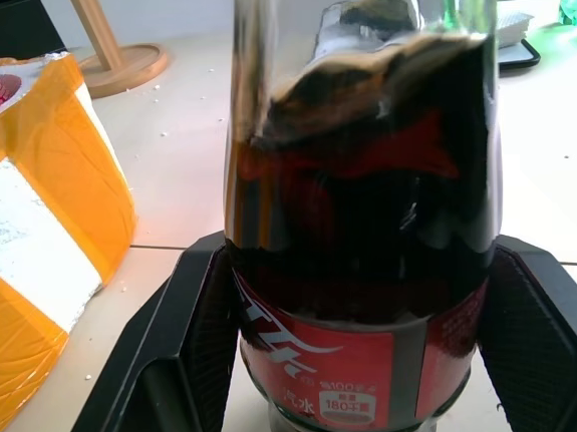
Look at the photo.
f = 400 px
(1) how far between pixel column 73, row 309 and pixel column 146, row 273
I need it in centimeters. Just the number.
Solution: 4.0
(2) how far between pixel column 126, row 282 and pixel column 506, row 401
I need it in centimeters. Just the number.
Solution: 18.9
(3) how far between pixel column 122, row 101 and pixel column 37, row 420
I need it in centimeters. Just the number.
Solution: 31.8
